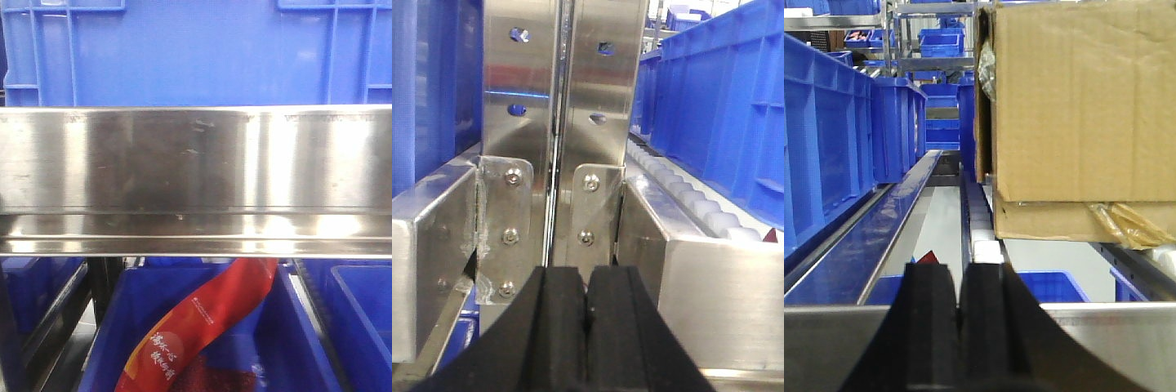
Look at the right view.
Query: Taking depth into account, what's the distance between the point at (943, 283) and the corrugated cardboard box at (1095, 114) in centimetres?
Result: ~26.6 cm.
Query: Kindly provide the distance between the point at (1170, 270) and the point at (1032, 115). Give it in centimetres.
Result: ~16.3 cm.
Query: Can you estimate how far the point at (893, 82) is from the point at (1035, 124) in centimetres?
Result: ~36.7 cm.
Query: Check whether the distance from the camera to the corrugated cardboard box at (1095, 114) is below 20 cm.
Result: No.
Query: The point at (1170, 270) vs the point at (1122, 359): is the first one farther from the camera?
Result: Yes.
